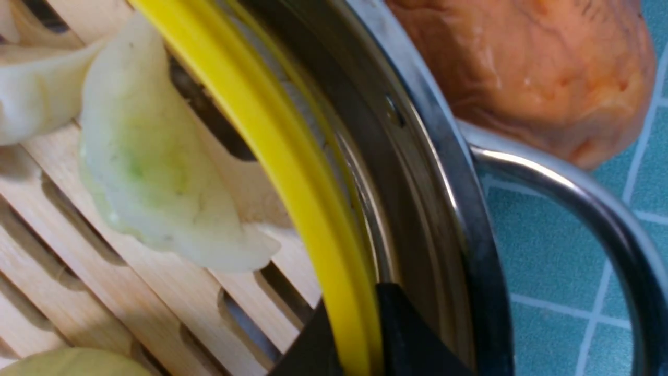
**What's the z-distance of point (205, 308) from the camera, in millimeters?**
Somewhere near 154 millimeters.

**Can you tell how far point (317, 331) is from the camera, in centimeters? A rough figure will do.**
About 9 centimeters from the camera.

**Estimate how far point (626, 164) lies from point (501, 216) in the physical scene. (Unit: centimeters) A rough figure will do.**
It comes to 5 centimeters.

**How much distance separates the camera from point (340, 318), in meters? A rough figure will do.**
The camera is 0.08 meters from point (340, 318).

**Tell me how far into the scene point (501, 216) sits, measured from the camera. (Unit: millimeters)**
Looks like 171 millimeters.

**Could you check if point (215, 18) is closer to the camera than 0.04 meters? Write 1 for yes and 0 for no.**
0

